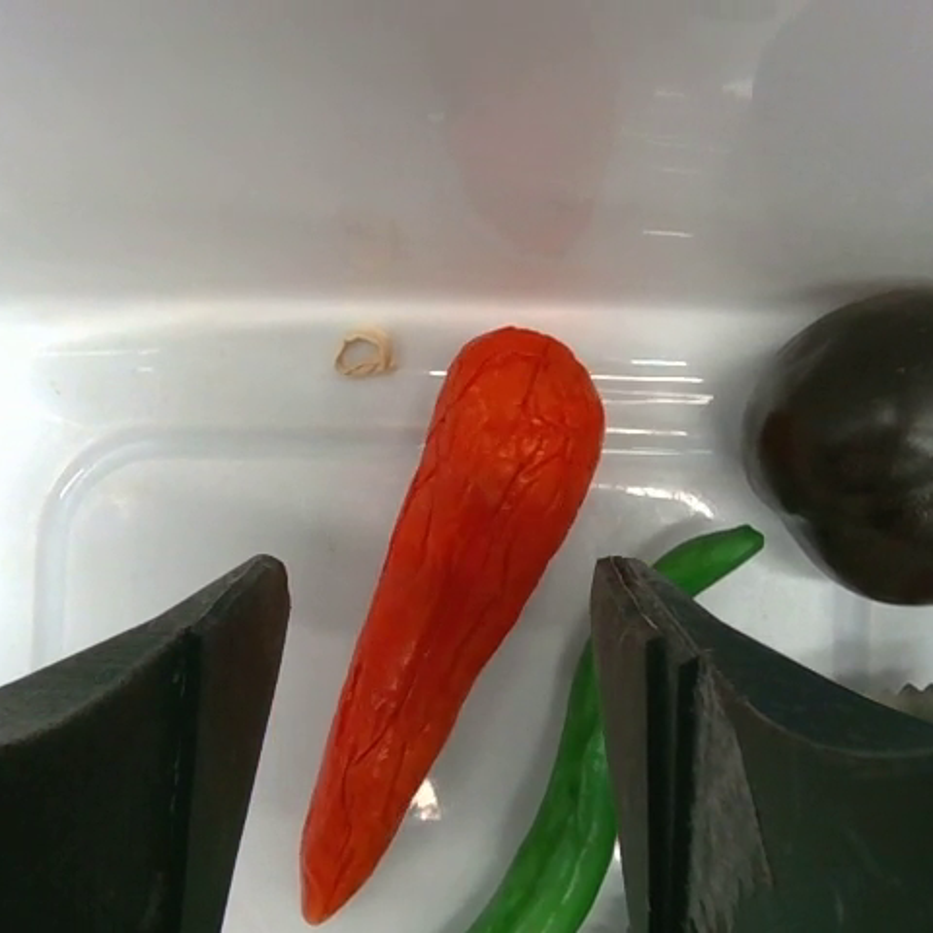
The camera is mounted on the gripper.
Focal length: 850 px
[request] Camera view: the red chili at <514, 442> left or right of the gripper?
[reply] Right, judging by the image.
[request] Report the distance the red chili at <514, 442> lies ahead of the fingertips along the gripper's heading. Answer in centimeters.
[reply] 2.1cm more.
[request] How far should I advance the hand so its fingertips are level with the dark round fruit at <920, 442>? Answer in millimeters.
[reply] 15mm along the approach axis.
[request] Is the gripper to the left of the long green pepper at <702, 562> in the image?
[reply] yes
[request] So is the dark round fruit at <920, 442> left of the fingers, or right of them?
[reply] I'd say right.
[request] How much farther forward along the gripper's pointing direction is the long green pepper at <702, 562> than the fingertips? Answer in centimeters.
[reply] The long green pepper at <702, 562> is 2.2cm ahead.
